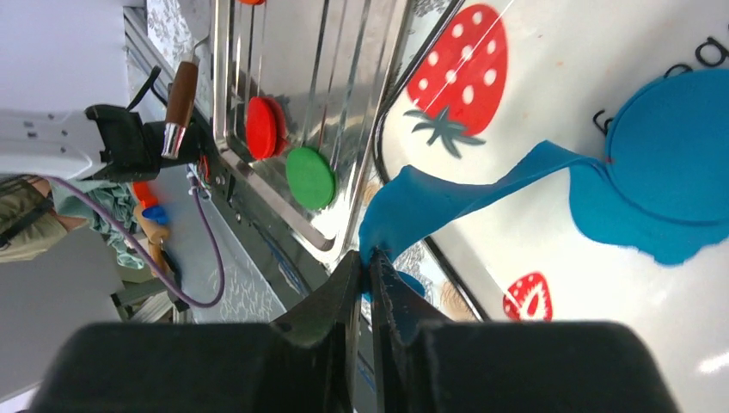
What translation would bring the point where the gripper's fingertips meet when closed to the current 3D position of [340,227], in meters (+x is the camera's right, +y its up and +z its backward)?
(-0.024, 0.003, -0.196)

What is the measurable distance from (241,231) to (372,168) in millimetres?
283

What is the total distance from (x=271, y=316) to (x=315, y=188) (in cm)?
24.8

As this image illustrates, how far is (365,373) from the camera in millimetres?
97

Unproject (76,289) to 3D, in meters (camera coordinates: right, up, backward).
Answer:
(-1.358, -0.366, -1.709)

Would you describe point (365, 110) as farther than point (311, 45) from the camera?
No

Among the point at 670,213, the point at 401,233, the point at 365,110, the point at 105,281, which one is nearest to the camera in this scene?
the point at 401,233

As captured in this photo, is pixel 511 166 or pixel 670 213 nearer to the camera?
pixel 670 213

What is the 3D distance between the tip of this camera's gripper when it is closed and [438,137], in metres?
0.13

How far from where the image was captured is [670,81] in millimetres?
155

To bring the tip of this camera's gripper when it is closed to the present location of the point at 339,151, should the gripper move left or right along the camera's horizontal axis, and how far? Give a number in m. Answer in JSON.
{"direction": "left", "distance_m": 0.024}

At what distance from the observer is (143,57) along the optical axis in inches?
24.50

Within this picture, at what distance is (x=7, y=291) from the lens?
4.958 feet

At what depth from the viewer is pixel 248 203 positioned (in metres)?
0.48

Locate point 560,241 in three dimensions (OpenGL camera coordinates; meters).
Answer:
(0.108, -0.017, -0.207)

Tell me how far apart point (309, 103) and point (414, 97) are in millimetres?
126

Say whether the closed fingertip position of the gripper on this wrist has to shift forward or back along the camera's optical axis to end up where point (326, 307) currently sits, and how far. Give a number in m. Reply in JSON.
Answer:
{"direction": "back", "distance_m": 0.063}

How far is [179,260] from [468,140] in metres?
0.75

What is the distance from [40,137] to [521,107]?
42.5 cm

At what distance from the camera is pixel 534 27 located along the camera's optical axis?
7.40 inches

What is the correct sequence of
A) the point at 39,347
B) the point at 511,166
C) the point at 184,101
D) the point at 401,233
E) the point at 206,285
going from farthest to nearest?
the point at 39,347 > the point at 206,285 > the point at 184,101 > the point at 511,166 > the point at 401,233

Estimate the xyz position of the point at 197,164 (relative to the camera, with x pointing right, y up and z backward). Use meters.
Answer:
(-0.261, 0.070, -0.567)

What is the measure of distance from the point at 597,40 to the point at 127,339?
209 millimetres

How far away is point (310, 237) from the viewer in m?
0.38

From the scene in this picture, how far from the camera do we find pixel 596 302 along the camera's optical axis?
202 millimetres

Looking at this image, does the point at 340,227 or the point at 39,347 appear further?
the point at 39,347

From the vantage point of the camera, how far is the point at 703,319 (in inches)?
6.70
